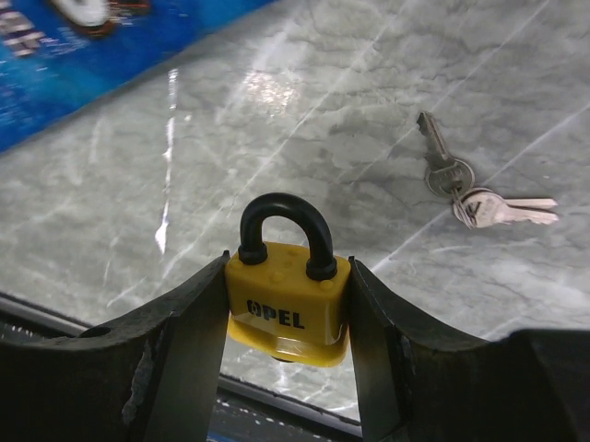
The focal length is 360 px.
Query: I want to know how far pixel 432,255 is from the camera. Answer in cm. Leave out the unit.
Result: 18
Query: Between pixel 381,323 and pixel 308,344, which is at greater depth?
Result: pixel 308,344
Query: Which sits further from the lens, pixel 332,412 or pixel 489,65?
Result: pixel 332,412
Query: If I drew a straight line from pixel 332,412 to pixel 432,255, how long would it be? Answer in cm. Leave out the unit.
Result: 17
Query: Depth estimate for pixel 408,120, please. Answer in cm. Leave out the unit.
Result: 15
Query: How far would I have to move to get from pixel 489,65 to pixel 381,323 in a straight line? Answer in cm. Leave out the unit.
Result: 11
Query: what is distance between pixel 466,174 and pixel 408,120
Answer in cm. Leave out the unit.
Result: 3
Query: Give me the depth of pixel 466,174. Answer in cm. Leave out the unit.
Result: 15
